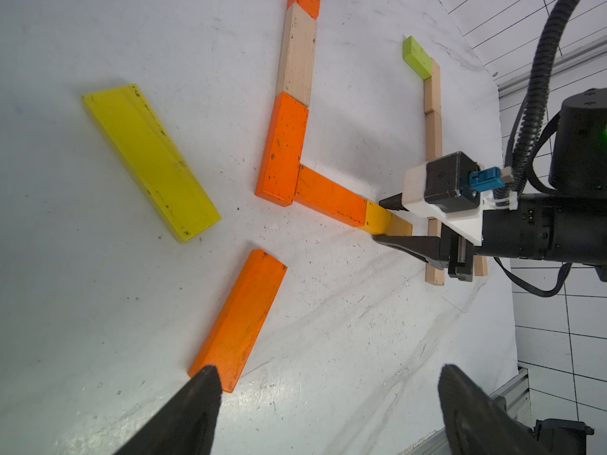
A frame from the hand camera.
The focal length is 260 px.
The estimated depth of the point at (73, 156) from the camera is fifteen centimetres.
The point at (58, 220) sits fourteen centimetres from the camera.
The point at (295, 22) sits twenty-four centimetres from the camera.
The distance from the camera to the point at (94, 192) is fifteen centimetres.
The range from the camera to the point at (29, 270) is fourteen centimetres.
Taking depth into account, the point at (73, 156) and the point at (29, 270) are six centimetres apart.
The z-distance from the camera to the point at (373, 199) is thirty-one centimetres.
